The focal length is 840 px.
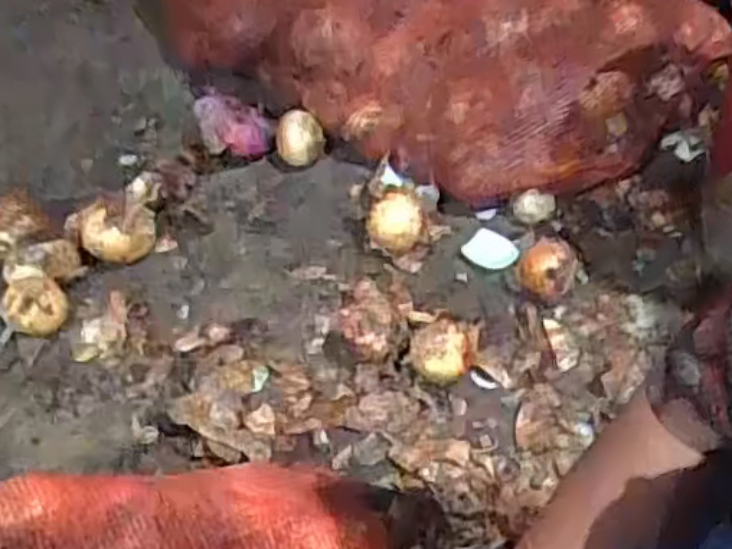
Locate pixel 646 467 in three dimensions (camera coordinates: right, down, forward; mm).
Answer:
(138, 95, 397)

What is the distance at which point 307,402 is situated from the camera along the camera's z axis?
33.28 inches

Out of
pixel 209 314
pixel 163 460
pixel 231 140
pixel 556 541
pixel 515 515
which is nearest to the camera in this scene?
pixel 556 541

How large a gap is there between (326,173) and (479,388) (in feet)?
1.188

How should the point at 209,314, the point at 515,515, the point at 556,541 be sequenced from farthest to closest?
the point at 209,314 > the point at 515,515 > the point at 556,541

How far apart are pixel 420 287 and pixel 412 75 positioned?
0.814ft

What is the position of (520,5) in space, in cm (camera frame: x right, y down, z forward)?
(19.0, -32.5, 103.8)

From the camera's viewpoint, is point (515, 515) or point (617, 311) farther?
point (617, 311)

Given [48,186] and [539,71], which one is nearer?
[539,71]

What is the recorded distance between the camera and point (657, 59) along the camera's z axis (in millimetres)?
978

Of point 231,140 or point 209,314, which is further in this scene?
point 231,140

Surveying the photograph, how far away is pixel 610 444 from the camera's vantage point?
0.424 meters

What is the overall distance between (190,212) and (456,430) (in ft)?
1.420

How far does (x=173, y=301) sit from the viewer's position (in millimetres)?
962

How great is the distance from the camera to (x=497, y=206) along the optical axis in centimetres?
96.4

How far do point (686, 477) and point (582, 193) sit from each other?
23.71 inches

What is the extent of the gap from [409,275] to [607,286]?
217 mm

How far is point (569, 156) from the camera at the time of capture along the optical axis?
945 mm

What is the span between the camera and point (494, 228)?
0.967 metres

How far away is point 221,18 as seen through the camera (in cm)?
110.0

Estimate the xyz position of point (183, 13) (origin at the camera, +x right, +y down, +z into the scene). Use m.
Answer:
(-0.234, -0.338, 1.158)

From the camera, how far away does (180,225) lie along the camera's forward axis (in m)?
1.020

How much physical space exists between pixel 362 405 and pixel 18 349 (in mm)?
382
